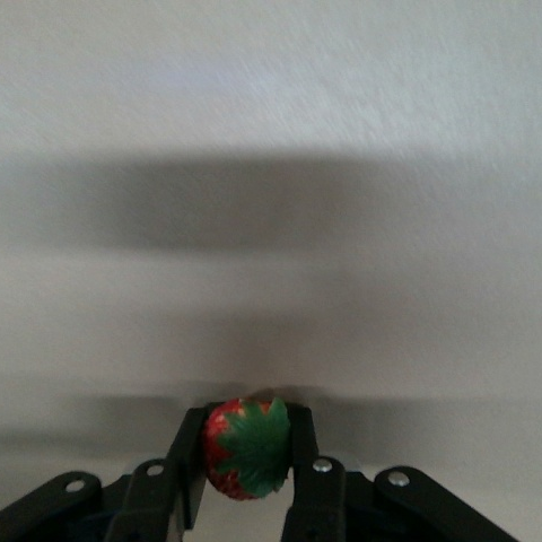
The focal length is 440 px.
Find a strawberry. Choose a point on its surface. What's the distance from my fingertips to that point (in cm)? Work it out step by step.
Where the fingertips would meet: at (249, 431), depth: about 16.4 cm
Strawberry: at (245, 447), depth: about 13.4 cm
Ahead = object depth - fingertip depth = 13.4 - 16.4 = -3.0 cm
Right of the fingertips: about 0.1 cm
Down from the fingertips: about -0.6 cm
Straight-line distance = sqrt(ahead^2 + right^2 + down^2) = sqrt((-3.0)^2 + 0.1^2 + (-0.6)^2) = 3.1 cm
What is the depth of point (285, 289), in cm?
14.2
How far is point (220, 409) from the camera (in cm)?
14.2
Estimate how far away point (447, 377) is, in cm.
14.6
